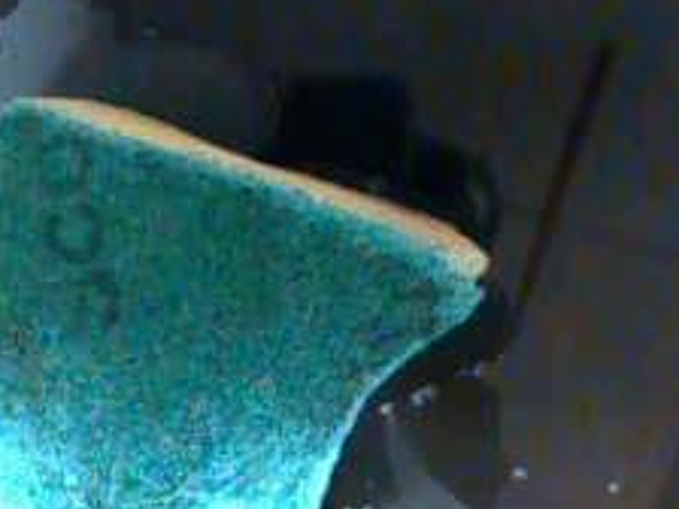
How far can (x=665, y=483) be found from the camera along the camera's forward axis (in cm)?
16.3

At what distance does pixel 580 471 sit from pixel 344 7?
0.08 meters

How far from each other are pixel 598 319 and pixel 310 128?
5.2 cm

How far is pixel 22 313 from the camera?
12.5 cm

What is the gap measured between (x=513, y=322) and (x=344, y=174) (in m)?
0.03

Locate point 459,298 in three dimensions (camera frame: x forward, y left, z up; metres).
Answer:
(0.126, -0.014, -0.006)

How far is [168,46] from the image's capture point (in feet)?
0.50

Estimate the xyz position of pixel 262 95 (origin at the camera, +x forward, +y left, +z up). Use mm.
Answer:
(155, 12, 24)

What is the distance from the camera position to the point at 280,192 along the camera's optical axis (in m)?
0.12

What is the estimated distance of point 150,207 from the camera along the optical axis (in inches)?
4.85

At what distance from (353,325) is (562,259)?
0.147ft

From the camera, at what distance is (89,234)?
0.404 ft

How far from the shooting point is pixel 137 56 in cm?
15.3

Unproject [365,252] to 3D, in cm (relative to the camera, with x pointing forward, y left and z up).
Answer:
(12.6, -0.2, 0.0)

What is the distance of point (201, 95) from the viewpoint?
0.15 m

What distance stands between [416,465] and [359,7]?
0.07 meters

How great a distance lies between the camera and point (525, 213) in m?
0.16
